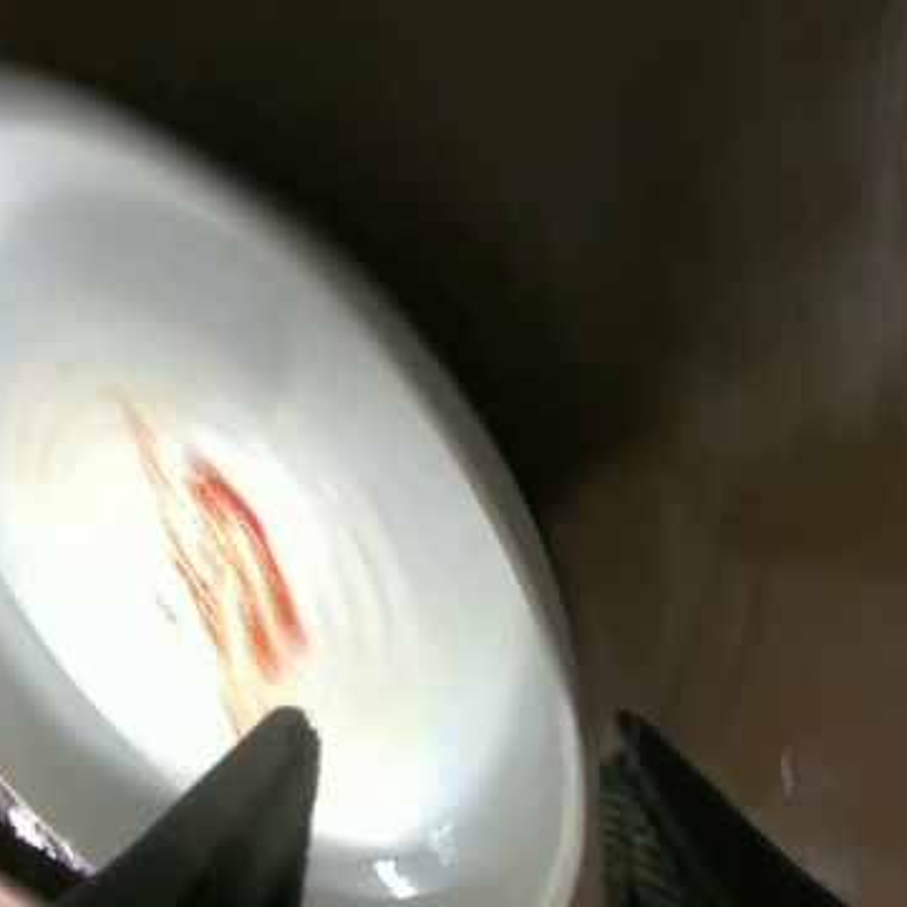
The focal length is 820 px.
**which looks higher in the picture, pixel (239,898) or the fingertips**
the fingertips

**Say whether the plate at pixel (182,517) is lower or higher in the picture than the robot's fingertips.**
higher

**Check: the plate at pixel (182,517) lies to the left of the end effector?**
yep

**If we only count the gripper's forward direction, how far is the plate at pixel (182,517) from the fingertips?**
7.0 centimetres

